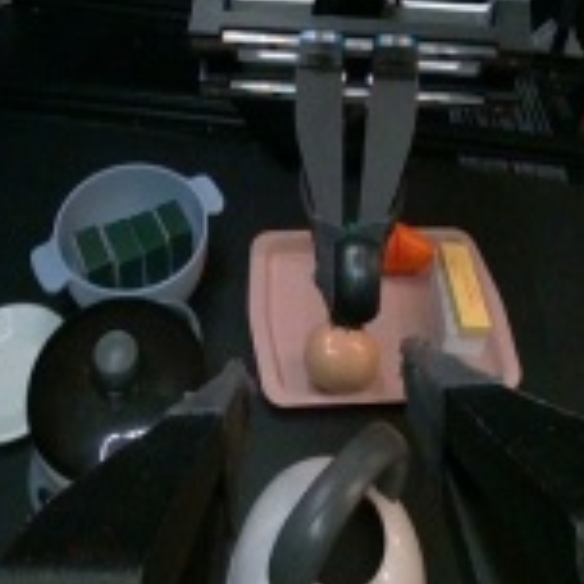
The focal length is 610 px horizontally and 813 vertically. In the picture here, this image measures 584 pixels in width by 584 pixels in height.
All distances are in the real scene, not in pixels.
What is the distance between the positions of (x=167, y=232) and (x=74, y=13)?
15.16 inches

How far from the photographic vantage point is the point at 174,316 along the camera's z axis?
16.37 inches

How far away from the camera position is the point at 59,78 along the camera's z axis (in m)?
0.674

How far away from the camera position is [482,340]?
48.4 centimetres

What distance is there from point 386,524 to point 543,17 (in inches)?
25.73

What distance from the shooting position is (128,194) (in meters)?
0.518

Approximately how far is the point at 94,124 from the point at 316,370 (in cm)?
33.4

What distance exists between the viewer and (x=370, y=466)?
0.308 metres

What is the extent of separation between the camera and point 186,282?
0.468m

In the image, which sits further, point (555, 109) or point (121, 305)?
point (555, 109)

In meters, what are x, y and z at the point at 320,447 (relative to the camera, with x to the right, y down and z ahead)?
(0.022, 0.086, 0.447)

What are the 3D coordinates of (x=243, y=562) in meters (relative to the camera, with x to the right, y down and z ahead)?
(-0.027, 0.115, 0.344)

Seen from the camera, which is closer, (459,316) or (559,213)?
(459,316)

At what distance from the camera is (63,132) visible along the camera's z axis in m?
0.619

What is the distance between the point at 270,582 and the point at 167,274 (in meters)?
0.241

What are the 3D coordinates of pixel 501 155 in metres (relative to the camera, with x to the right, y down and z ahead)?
(0.232, -0.113, 0.657)

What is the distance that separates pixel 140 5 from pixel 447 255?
478 millimetres

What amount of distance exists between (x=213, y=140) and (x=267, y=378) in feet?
0.813

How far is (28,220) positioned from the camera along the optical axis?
0.546 m

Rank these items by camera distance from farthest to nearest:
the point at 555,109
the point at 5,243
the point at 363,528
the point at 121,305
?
1. the point at 555,109
2. the point at 5,243
3. the point at 121,305
4. the point at 363,528

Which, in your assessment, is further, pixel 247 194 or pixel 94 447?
pixel 247 194

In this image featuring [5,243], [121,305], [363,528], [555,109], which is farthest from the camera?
[555,109]

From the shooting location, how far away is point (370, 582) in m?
0.324
